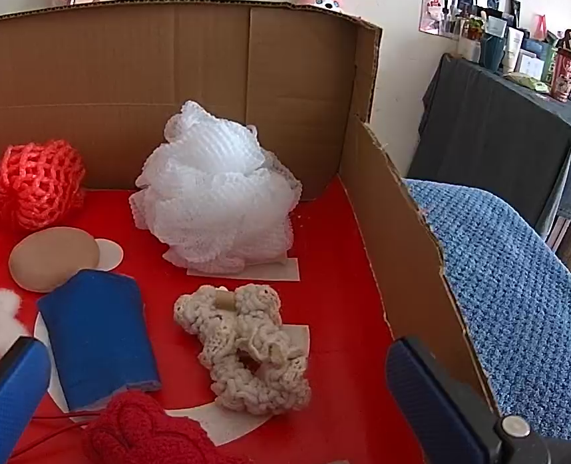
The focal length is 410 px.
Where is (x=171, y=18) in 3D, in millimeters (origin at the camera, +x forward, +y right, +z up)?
(222, -67, 133)

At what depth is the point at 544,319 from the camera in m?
0.227

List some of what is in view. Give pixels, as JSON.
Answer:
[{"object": "white mesh pouf", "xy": [216, 194]}]

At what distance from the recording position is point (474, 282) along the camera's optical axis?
0.825 feet

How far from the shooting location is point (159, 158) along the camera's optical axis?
8.25 inches

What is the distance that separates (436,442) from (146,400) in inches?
3.82

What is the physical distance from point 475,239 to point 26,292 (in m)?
0.309

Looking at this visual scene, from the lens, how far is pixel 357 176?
244 mm

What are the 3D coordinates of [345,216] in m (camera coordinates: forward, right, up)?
(0.256, 0.038, 0.010)

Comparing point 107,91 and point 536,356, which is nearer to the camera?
point 536,356

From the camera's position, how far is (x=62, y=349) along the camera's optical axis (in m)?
0.155

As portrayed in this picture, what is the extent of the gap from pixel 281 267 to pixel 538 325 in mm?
173

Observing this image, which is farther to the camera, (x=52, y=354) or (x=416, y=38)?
(x=416, y=38)

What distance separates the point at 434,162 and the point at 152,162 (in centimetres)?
118.6

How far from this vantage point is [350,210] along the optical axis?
25.5cm

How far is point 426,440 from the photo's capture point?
85 millimetres

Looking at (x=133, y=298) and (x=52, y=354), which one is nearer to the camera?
(x=52, y=354)

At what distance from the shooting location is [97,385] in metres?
0.140
